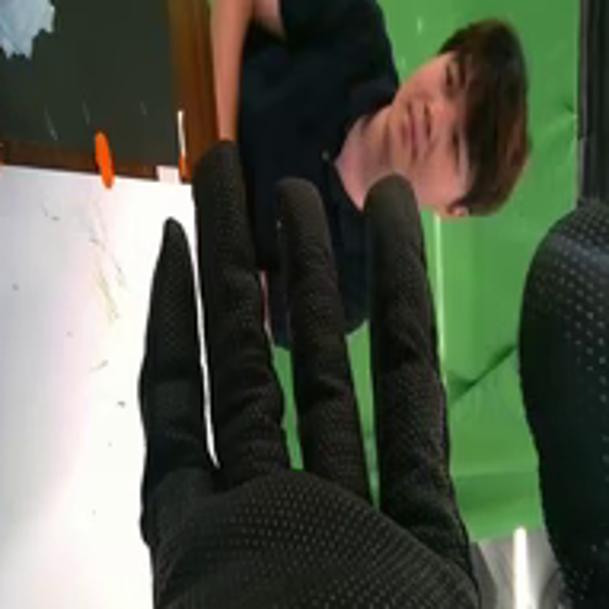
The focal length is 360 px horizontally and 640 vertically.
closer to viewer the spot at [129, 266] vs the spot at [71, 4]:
the spot at [71, 4]
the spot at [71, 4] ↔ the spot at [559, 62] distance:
1.556 m
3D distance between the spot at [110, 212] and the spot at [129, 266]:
0.026 m
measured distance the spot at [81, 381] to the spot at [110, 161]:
0.087 m
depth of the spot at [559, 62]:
1.298 m
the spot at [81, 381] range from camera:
0.196 m
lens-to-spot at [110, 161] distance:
0.236 m
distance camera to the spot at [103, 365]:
0.216 m
